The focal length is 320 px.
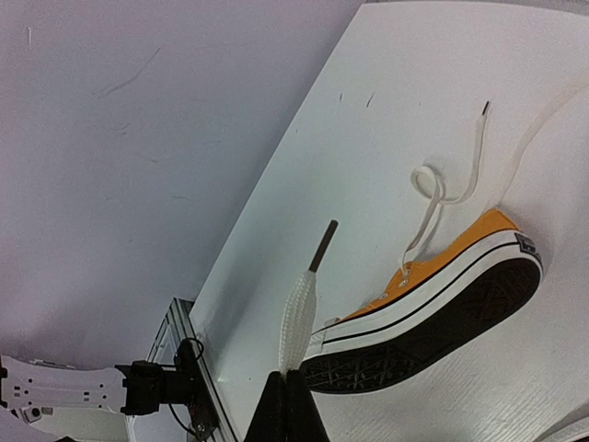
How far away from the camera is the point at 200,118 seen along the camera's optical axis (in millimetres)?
482

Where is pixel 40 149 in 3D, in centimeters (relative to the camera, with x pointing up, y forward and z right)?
(11.3, 38.6, -39.1)

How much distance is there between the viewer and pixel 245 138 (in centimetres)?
53.2

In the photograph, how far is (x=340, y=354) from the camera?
23.0cm

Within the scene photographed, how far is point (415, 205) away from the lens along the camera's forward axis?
1.004 ft

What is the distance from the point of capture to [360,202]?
0.37 metres

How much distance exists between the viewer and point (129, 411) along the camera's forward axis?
384 millimetres

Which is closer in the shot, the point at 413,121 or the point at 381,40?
the point at 413,121

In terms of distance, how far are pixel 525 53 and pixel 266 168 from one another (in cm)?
43.6

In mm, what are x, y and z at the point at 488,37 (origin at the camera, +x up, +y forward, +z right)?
(211, 271, 229)

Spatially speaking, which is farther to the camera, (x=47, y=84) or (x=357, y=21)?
(x=357, y=21)

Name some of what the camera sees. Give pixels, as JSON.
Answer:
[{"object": "loose lace", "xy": [433, 189]}]

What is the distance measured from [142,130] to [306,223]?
294 mm

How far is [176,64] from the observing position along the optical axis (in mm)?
425

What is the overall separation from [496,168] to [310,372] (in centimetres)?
24.9

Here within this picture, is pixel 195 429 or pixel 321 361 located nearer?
pixel 321 361

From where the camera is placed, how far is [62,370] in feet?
1.11

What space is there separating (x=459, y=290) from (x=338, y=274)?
0.18 metres
